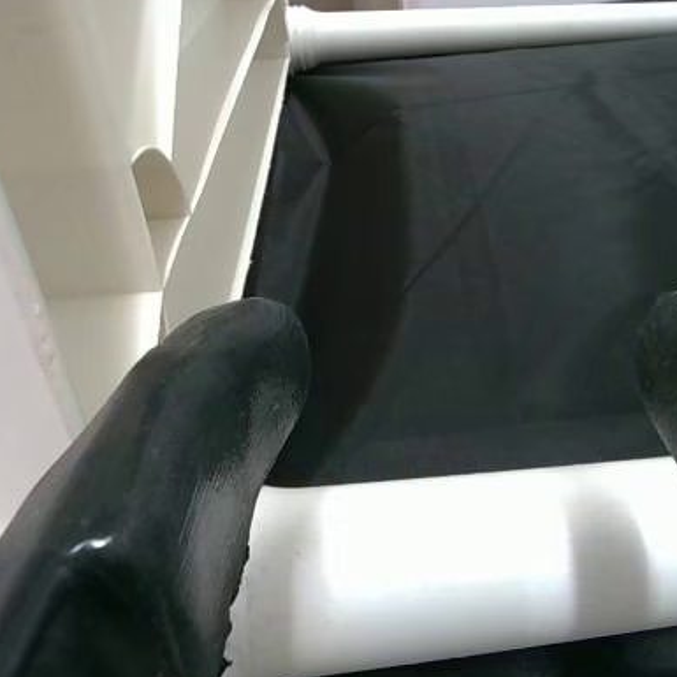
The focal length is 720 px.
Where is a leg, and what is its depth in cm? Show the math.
Location: (545, 565)
Opposite edges: (436, 476), (470, 654)
Size in pixels = √((470 - 436)² + (654 - 476)²) = 181 px
Physical size ≈ 3.5 cm
Distance from the camera = focal length · physical size / size in pixels = 720 · 3.5 / 181 = 13.9 cm
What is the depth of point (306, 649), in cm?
13.5
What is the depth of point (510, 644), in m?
0.142
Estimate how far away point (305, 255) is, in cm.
30.7
